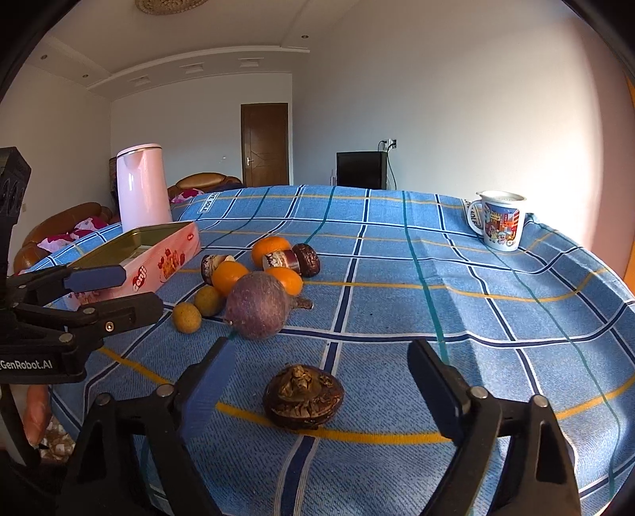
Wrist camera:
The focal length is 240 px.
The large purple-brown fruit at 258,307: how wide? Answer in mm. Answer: 43 millimeters
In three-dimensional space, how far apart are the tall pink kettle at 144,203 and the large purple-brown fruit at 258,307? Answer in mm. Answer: 480 millimeters
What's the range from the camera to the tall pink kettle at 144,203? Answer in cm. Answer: 42.3 centimeters
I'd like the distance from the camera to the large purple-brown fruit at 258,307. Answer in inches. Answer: 6.0 inches
